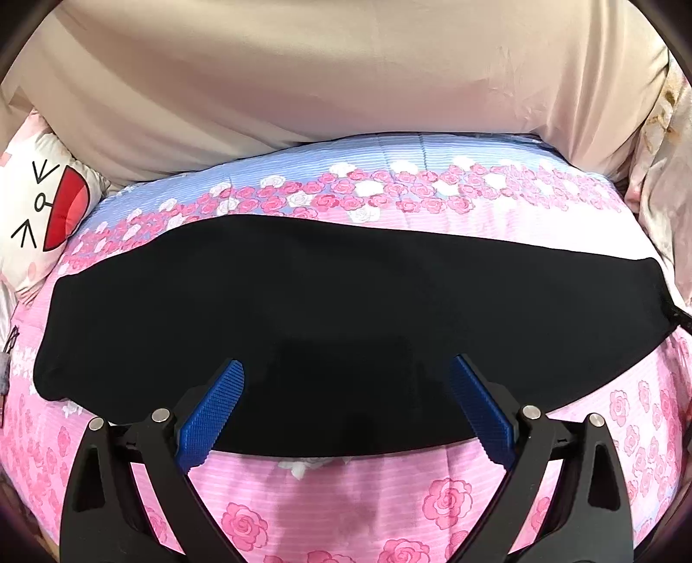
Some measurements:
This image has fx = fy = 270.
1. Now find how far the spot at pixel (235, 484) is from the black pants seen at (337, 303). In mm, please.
161 millimetres.
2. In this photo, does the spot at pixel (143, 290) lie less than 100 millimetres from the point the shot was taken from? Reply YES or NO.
NO.
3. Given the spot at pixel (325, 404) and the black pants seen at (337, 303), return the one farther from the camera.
The black pants seen at (337, 303).
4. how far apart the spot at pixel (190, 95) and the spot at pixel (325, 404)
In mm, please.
436 millimetres.
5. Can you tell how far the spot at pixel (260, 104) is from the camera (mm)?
310 millimetres.
